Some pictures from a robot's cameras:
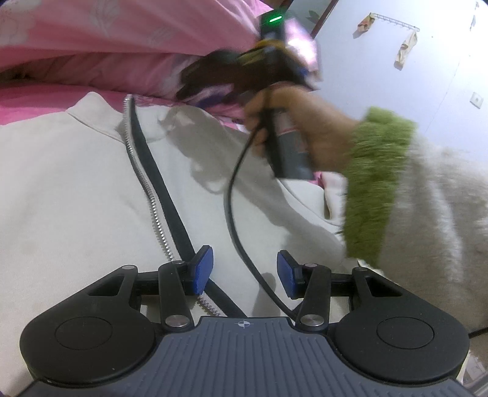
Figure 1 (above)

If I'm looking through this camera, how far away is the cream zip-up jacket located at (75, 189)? 4.7 in
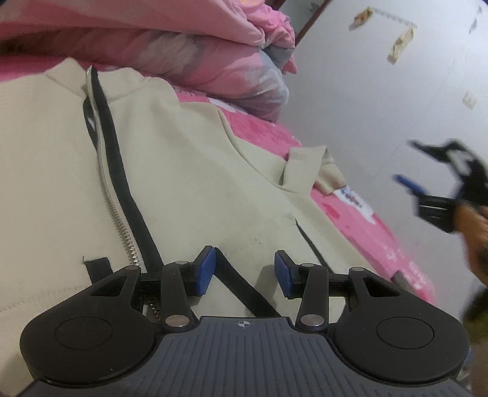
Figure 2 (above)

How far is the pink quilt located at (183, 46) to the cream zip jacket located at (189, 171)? 13.9 in
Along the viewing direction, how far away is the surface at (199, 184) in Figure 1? 8.3 in
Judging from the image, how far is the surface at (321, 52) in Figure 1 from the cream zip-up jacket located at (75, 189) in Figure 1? 79.0 in
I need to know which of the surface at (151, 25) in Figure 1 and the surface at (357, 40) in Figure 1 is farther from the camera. the surface at (357, 40) in Figure 1
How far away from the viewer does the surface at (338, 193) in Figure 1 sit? 15.4 in
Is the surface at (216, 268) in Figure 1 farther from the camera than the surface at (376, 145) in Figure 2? no
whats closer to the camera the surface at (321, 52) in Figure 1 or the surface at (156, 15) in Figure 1 the surface at (156, 15) in Figure 1
